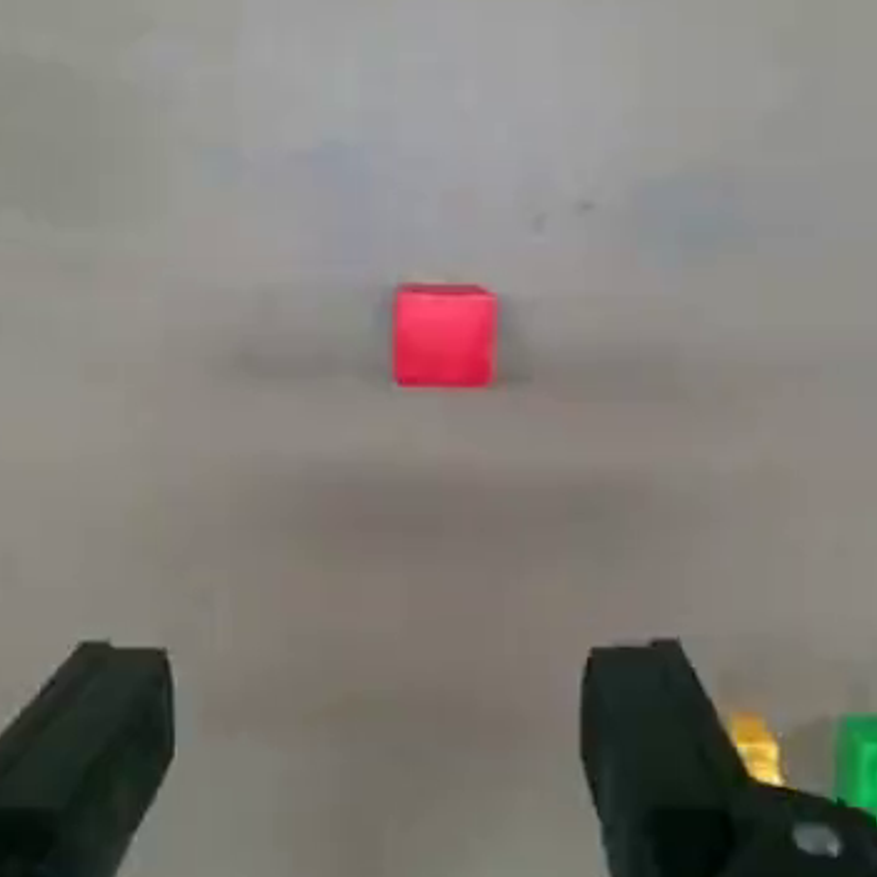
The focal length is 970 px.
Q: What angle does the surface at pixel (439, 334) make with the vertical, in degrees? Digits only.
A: 89
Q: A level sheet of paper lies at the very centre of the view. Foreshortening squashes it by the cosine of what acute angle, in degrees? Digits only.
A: 13
